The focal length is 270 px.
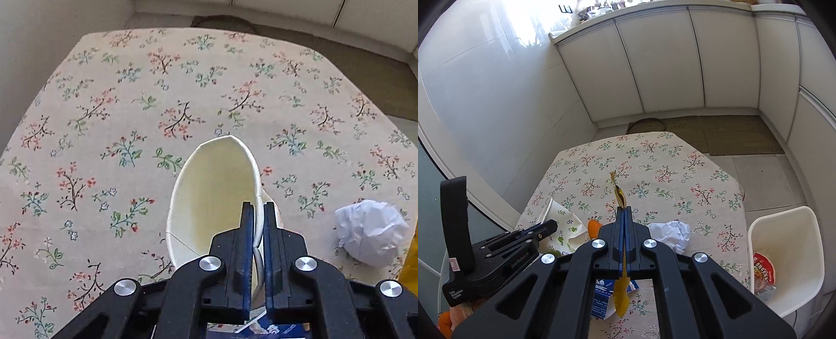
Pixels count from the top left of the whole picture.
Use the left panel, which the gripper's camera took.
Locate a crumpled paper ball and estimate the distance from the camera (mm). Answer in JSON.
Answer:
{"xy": [372, 231], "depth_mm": 216}

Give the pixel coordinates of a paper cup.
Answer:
(212, 196)

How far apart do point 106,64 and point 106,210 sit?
236 mm

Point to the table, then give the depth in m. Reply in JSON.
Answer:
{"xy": [93, 130], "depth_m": 0.320}

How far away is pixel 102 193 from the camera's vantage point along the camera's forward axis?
28.2 cm

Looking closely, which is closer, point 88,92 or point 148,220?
point 148,220

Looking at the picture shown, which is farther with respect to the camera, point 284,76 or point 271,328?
point 284,76

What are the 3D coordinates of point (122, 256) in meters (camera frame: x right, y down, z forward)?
(-0.087, 0.085, 0.250)

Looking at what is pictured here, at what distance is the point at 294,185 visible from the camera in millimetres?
299

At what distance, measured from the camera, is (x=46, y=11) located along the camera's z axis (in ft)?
1.50

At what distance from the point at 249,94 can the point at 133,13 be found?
2.898 ft

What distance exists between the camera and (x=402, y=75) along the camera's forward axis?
0.87m

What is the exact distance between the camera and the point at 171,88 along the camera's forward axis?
0.35m

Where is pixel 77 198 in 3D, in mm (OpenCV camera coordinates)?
(-148, 34, 277)

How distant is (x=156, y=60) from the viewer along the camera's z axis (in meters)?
0.38

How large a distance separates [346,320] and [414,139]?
919 millimetres

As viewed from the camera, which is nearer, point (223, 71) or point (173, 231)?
point (173, 231)

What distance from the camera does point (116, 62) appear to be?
15.10 inches

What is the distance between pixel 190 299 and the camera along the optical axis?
0.07 meters

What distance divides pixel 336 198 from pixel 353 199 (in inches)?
0.92
